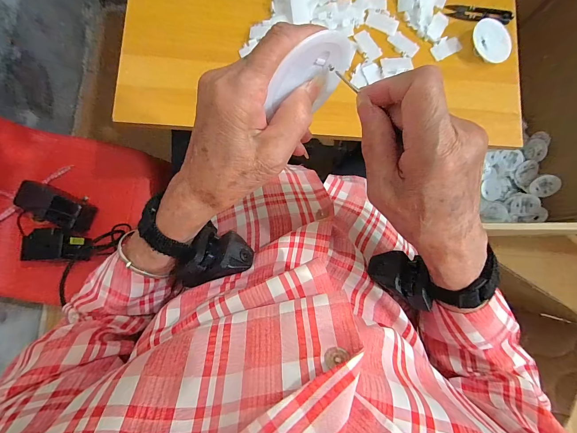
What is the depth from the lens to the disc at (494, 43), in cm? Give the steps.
Edge pixels: (492, 18), (492, 63)
True size across the view ≈ 6.7 cm
Apparent size = 63 − 18 = 45 px
Focal length ≈ 270 px
Distance = focal length × true size / apparent size = 270 × 6.7 / 45 = 40.2 cm
